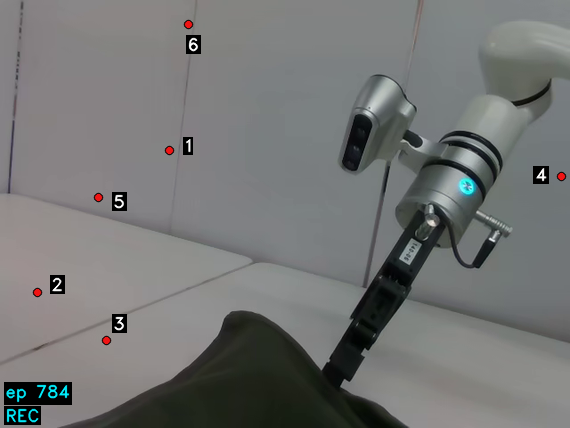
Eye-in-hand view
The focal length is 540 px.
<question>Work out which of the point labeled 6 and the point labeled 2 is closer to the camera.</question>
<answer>point labeled 2</answer>
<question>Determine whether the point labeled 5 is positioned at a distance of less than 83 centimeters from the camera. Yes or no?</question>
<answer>No</answer>
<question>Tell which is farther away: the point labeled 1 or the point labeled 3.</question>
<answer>point labeled 1</answer>
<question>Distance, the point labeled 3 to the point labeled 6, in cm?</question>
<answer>59.4</answer>
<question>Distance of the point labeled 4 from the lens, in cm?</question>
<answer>74.1</answer>
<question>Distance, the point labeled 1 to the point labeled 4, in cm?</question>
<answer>62.6</answer>
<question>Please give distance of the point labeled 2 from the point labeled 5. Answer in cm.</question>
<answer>44.0</answer>
